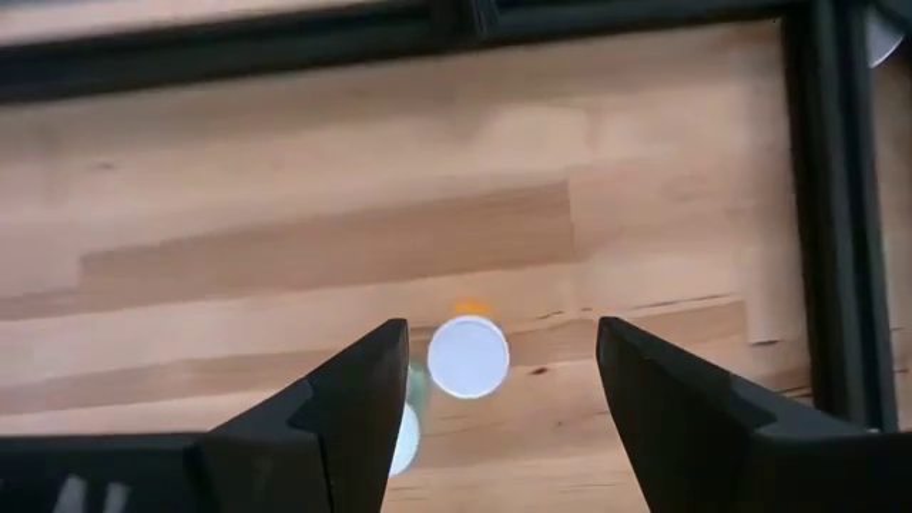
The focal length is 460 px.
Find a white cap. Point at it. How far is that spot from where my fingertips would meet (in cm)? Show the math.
Where the fingertips would meet: pixel (510, 334), depth ≈ 10.9 cm
White cap: pixel (466, 351), depth ≈ 14.8 cm
Ahead = object depth − fingertip depth = 14.8 − 10.9 = 3.9 cm
Right of the fingertips ≈ -1.0 cm
Down from the fingertips ≈ 1.2 cm
Straight-line distance = √(ahead² + right² + down²) = √(3.9² + (-1.0)² + 1.2²) = 4.2 cm
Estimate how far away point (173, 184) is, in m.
0.21
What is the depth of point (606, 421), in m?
0.21
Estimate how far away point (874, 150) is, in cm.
19.3
